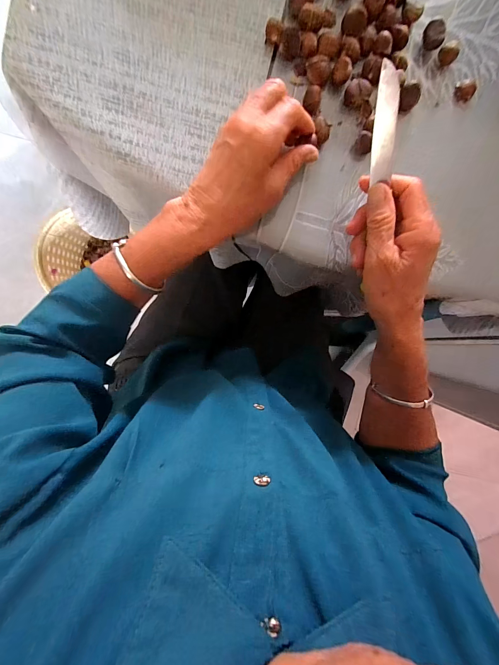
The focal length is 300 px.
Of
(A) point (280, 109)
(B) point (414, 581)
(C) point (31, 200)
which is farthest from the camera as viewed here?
(C) point (31, 200)

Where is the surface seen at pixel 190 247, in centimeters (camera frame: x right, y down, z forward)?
(-5.3, -7.5, 27.1)

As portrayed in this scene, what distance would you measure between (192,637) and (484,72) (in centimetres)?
51.9

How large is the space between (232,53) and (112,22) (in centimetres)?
11.5

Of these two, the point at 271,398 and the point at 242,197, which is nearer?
the point at 242,197

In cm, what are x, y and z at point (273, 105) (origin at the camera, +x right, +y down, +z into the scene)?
(2.0, -18.4, 25.0)

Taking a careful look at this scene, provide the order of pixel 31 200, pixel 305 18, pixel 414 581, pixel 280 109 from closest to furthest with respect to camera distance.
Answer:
pixel 414 581 → pixel 280 109 → pixel 305 18 → pixel 31 200

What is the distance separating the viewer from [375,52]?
0.972ft

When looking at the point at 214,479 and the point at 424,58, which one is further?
the point at 424,58

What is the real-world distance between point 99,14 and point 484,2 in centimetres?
37.7

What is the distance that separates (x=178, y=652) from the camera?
0.416ft

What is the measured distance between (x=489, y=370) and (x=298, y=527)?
0.791 metres

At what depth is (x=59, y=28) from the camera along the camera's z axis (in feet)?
0.961

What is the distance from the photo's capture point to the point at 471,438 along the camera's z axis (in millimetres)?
1271

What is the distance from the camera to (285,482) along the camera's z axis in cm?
23.0

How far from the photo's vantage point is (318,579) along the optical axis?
171mm

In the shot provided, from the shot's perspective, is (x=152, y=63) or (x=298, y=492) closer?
(x=298, y=492)

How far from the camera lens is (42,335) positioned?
277 mm

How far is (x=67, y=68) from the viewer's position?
296 millimetres

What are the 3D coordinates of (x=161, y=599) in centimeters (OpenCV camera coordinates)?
(-4.4, 13.3, 14.2)

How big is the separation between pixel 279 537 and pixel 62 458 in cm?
16.0

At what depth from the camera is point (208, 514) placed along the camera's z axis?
19.0 centimetres

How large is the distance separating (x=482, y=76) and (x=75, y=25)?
0.403m
